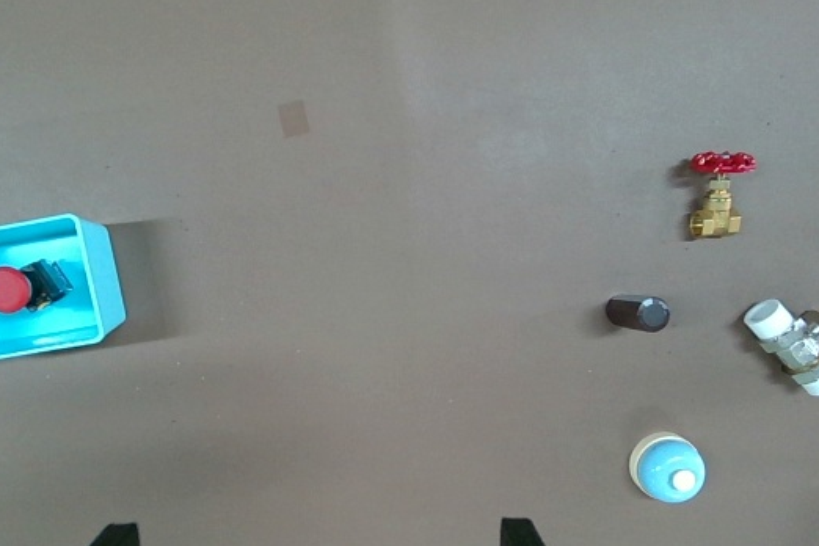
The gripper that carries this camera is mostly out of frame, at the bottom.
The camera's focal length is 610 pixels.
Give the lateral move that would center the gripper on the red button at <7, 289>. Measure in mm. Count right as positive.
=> -278
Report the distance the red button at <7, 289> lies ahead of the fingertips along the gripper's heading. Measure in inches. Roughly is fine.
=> 13
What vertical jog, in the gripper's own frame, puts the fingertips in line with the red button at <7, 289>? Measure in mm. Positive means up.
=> 46
